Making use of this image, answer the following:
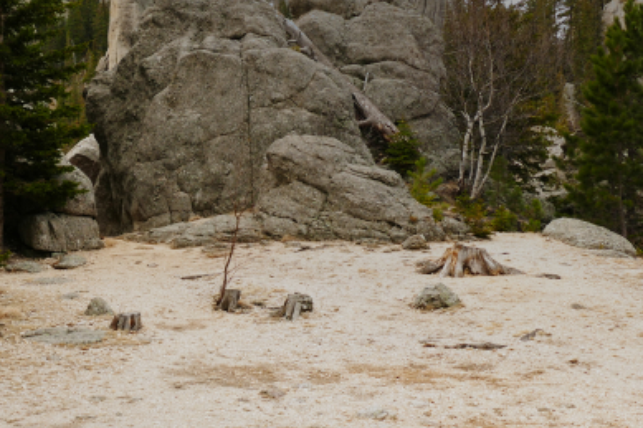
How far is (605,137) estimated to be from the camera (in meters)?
22.1

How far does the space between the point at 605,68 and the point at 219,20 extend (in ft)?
37.5

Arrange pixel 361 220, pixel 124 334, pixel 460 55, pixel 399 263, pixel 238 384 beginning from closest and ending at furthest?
pixel 238 384 → pixel 124 334 → pixel 399 263 → pixel 361 220 → pixel 460 55

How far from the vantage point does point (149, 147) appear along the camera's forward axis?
22.2 m

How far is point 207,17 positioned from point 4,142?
9.69 meters

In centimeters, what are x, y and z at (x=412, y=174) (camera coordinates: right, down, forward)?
(261, -119, 2310)

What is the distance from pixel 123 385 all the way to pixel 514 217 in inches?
704

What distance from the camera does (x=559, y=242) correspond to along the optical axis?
19012 mm

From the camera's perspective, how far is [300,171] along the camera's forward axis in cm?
2009

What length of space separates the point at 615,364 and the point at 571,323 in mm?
1966

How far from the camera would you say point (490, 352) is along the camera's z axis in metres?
9.08

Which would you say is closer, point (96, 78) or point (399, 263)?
point (399, 263)

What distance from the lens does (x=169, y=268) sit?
1581cm

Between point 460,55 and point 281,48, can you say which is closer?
point 281,48

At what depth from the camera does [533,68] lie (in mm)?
28713

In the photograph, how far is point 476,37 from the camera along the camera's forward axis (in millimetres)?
28871

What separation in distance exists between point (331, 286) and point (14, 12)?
9.81 m

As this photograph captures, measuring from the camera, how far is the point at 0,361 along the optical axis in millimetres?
8188

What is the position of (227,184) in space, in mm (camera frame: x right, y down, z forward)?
(-2794, -876, 21870)

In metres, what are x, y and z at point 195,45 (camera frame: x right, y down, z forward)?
(-3.95, -5.28, 23.17)

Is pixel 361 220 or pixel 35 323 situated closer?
pixel 35 323

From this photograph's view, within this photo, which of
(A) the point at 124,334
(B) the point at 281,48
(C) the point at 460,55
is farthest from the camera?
(C) the point at 460,55

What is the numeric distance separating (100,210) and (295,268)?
11.3 meters
